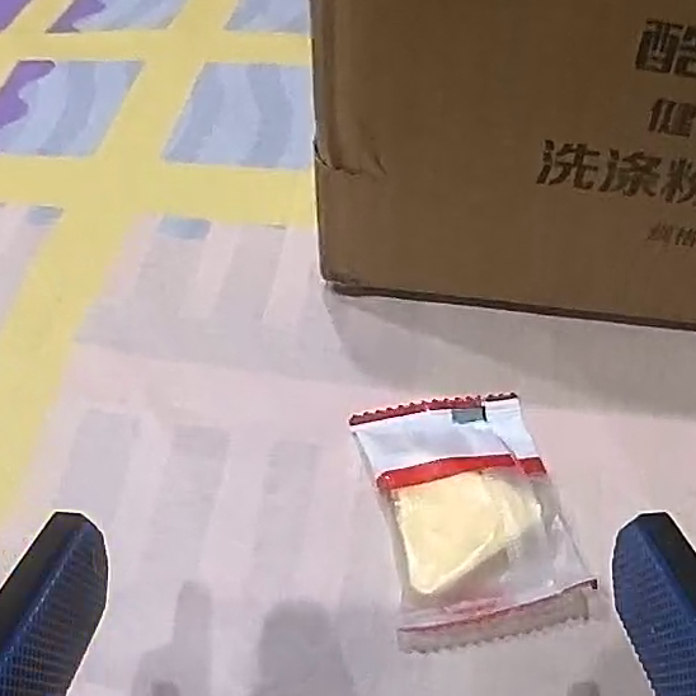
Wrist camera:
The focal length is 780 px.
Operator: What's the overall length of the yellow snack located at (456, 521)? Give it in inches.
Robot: Around 1.2 in
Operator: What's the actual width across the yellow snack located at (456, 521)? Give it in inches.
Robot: Around 0.8 in
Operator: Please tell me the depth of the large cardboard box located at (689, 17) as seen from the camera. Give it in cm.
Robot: Around 13.4 cm
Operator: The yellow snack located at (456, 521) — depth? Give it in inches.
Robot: Around 6.5 in
